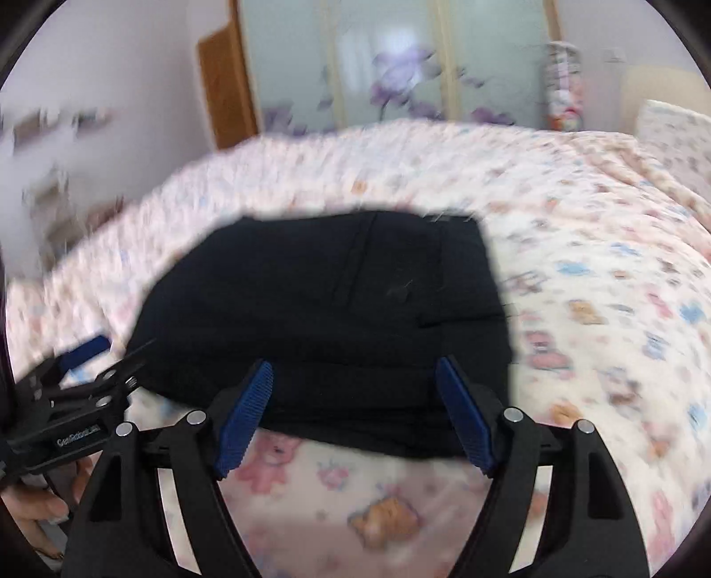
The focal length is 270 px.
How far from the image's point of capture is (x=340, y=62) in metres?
1.547

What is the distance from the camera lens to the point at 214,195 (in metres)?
0.575

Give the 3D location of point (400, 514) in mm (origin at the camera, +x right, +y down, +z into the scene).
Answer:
(22, 110, 99)

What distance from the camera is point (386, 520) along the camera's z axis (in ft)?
0.321

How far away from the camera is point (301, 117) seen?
1.920 metres

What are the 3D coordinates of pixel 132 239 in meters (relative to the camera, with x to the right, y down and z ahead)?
(-0.517, -0.116, 0.471)

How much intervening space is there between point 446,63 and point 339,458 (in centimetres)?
221.8

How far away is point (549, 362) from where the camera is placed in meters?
0.144

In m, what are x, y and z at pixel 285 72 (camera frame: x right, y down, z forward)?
(-0.575, -1.773, 1.663)

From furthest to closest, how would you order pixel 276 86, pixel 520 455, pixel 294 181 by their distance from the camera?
pixel 276 86 → pixel 294 181 → pixel 520 455

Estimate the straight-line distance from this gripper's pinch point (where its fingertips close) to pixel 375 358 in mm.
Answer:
13

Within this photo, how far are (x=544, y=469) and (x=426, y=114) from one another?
216.1cm

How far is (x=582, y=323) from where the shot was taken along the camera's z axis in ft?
0.522

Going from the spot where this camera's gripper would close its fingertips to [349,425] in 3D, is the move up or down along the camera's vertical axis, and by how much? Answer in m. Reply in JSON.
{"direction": "down", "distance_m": 0.037}

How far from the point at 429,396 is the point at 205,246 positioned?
10.22 inches

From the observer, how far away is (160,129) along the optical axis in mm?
1917

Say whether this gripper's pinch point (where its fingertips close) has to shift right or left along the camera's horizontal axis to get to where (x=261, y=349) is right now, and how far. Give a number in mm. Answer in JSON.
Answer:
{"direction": "left", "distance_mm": 56}

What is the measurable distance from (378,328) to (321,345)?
0.033 metres

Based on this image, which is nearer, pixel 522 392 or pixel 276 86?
pixel 522 392

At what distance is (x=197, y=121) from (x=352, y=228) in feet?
11.321

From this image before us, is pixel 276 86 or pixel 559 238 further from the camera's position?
pixel 276 86

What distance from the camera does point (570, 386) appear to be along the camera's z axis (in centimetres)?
12.5

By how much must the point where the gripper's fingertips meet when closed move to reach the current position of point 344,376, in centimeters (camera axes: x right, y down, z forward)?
(-0.7, 0.8, 0.7)

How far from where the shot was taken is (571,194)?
0.346m

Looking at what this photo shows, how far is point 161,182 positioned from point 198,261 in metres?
2.825

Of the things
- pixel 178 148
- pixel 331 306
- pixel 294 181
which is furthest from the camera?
pixel 178 148

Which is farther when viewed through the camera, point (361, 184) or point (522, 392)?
point (361, 184)
